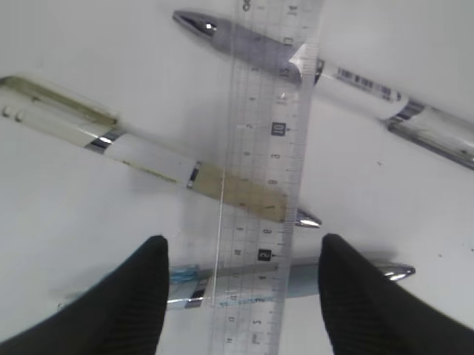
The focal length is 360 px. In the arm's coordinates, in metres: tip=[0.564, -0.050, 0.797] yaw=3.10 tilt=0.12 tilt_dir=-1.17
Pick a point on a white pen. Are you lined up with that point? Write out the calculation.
White pen: pixel (159, 163)
Where the gripper would land: (246, 232)
Error right in the image ≈ -0.031 m
Error up in the image ≈ 0.029 m
Image right, in the arm's axes = (cos(yaw), sin(yaw)) = (cos(3.10), sin(3.10)) = (-0.999, 0.042)
Image up, in the arm's axes = (-sin(yaw), cos(yaw)) = (-0.042, -0.999)
Move = error right × image right + error up × image up = -0.031 × (-0.999, 0.042) + 0.029 × (-0.042, -0.999) = (0.030, -0.030) m
Target = tip + move = (0.564, -0.050) + (0.030, -0.030) = (0.594, -0.080) m
Distance to move = √(0.030² + (-0.030)²) = 0.042 m
Lined up (within 0.02 m)? 0.042 ≥ 0.02, so no
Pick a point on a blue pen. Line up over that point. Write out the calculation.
Blue pen: pixel (244, 284)
Where the gripper would land: (246, 232)
Error right in the image ≈ 0.000 m
Error up in the image ≈ -0.021 m
Image right, in the arm's axes = (cos(yaw), sin(yaw)) = (cos(3.10), sin(3.10)) = (-0.999, 0.042)
Image up, in the arm's axes = (-sin(yaw), cos(yaw)) = (-0.042, -0.999)
Move = error right × image right + error up × image up = 0.000 × (-0.999, 0.042) + (-0.021) × (-0.042, -0.999) = (0.001, 0.021) m
Target = tip + move = (0.564, -0.050) + (0.001, 0.021) = (0.565, -0.029) m
Distance to move = √(0.001² + 0.021²) = 0.021 m
Lined up before the move (within 0.02 m)? 0.021 ≥ 0.02, so no
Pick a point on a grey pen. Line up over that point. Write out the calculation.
Grey pen: pixel (255, 48)
Where the gripper would land: (246, 232)
Error right in the image ≈ 0.003 m
Error up in the image ≈ 0.068 m
Image right, in the arm's axes = (cos(yaw), sin(yaw)) = (cos(3.10), sin(3.10)) = (-0.999, 0.042)
Image up, in the arm's axes = (-sin(yaw), cos(yaw)) = (-0.042, -0.999)
Move = error right × image right + error up × image up = 0.003 × (-0.999, 0.042) + 0.068 × (-0.042, -0.999) = (-0.006, -0.068) m
Target = tip + move = (0.564, -0.050) + (-0.006, -0.068) = (0.558, -0.118) m
Distance to move = √((-0.006)² + (-0.068)²) = 0.068 m
Lined up before the move (within 0.02 m)? 0.068 ≥ 0.02, so no
